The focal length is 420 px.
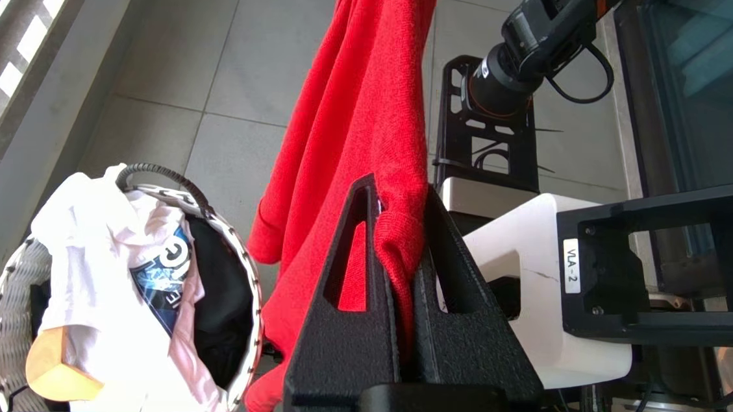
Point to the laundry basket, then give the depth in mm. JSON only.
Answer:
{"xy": [248, 289], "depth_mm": 635}

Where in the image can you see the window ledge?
(36, 127)

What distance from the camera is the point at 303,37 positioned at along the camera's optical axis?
1.24 metres

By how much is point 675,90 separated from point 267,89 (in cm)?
127.6

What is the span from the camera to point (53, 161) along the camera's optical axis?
88.3 centimetres

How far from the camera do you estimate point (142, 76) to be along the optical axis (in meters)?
1.09

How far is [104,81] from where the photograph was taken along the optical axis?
102.3 cm

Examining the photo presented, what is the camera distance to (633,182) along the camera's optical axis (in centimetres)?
127.8

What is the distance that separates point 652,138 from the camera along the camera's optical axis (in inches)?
50.60

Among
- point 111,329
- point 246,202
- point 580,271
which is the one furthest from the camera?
point 246,202

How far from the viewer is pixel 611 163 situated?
4.269 feet

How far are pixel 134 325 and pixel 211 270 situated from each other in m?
0.13

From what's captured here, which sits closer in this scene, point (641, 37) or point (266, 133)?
point (266, 133)

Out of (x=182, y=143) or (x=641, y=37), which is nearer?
(x=182, y=143)

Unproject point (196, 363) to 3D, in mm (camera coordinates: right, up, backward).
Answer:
(-241, -222, -589)

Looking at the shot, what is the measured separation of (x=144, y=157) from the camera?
3.305ft

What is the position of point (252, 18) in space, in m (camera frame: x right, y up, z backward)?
(-0.335, 0.552, -1.227)

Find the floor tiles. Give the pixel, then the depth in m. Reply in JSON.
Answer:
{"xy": [197, 63], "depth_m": 1.135}

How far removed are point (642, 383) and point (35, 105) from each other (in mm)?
1113

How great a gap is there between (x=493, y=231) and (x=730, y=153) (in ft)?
3.95
